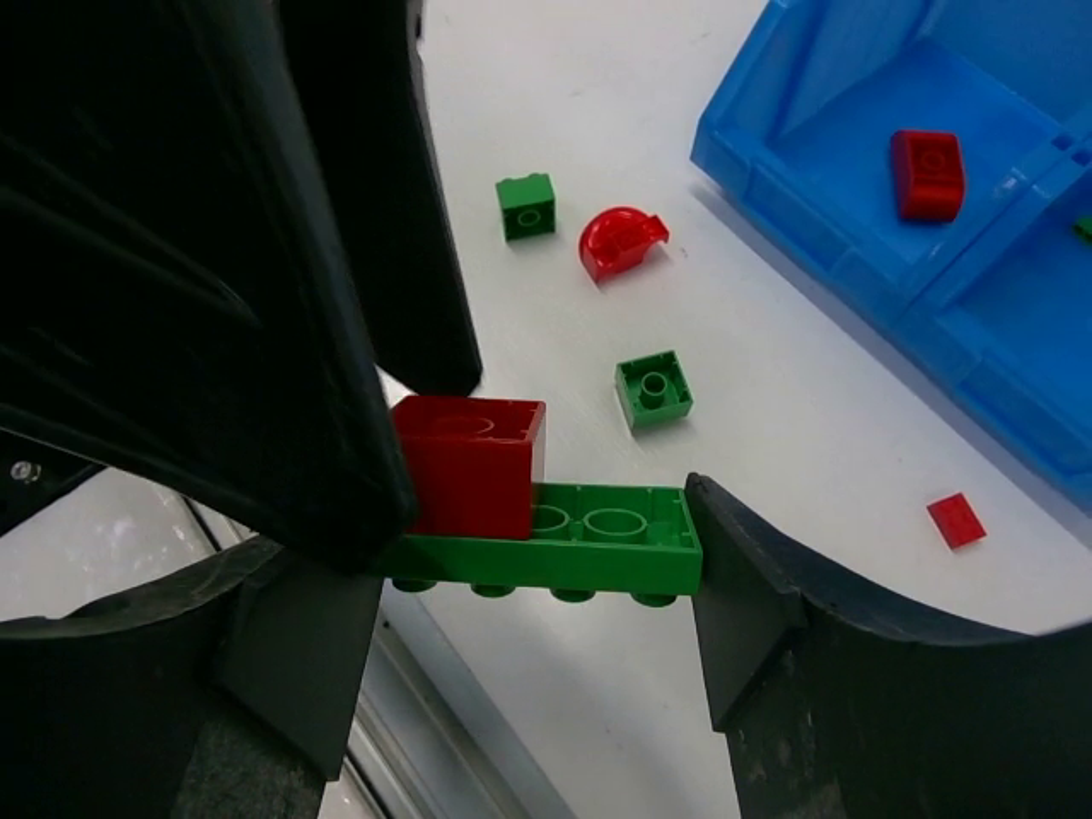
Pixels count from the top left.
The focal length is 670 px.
1. Which way does the blue tray at (923, 60) have to go in the picture to reach the small green brick at (524, 197)? Up or down?
down
2. Considering only width, is the small green brick at (524, 197) too wide to pass between fingers opened to 1 centimetre?
yes
3. In relation to the small green brick at (524, 197), is the blue tray at (923, 60) right or left in the image?
right
